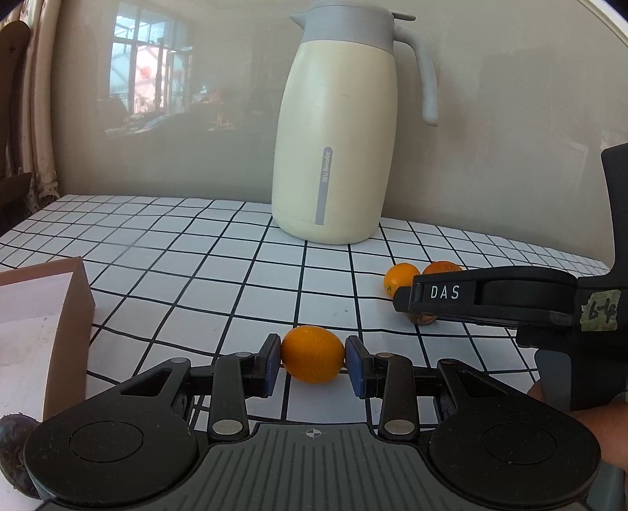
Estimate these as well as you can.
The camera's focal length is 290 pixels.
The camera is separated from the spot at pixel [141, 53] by 31.2 centimetres.
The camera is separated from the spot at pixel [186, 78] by 34.2 centimetres.
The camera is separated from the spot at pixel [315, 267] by 27.7 centimetres.
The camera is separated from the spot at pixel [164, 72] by 33.5 centimetres.
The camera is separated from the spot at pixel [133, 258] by 25.4 centimetres.
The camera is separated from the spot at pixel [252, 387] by 9.7 centimetres.
